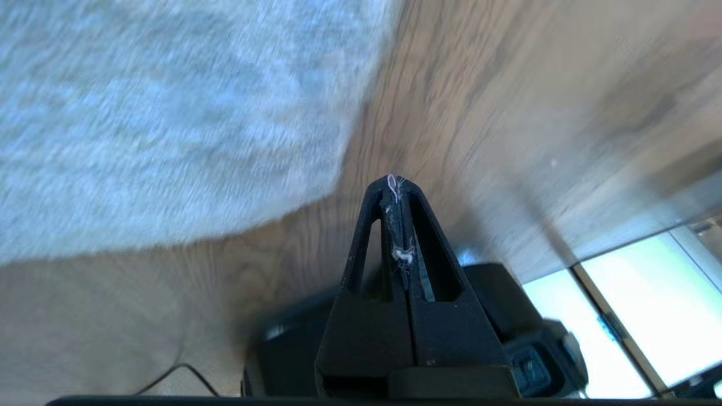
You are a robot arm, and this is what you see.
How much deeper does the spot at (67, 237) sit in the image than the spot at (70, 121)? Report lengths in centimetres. 6.5 centimetres.
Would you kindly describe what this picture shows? A black gripper with a pointed tip is seen above a brown wood-grain surface, with a fuzzy light blue-grey fabric at the upper left, dark objects below and a bright area at the lower right.
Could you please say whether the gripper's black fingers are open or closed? Closed, with the tips together.
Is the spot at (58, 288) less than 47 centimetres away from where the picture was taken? Yes.
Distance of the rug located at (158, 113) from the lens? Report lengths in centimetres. 19.5 centimetres.
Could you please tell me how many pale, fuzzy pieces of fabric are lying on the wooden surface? There is one pale, fuzzy piece of fabric on the wooden surface.
